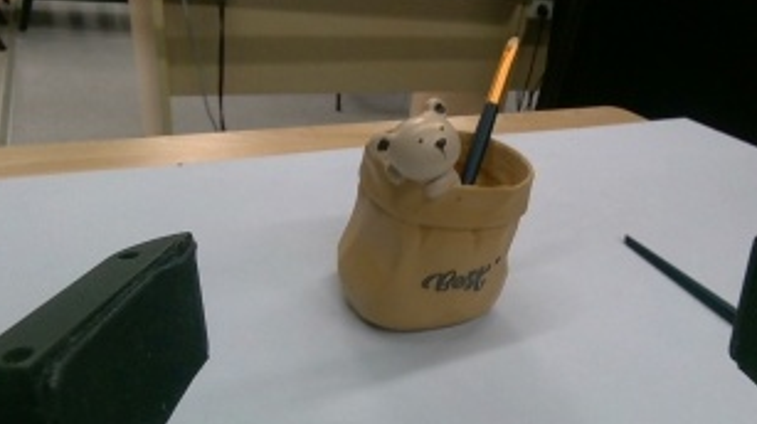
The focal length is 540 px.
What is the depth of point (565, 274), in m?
0.320
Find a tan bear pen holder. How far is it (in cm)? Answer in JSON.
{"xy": [427, 235], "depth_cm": 22.4}
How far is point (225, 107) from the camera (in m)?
2.343
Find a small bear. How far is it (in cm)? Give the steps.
Position in the image: (417, 149)
Edge pixels: (403, 120), (448, 188)
Size in the image = √((448 - 403)² + (188 - 120)²) = 82 px
Real size ≈ 3.2 cm
Depth = focal length × real size / size in the image = 540 × 3.2 / 82 = 21.1 cm
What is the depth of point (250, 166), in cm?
37.5
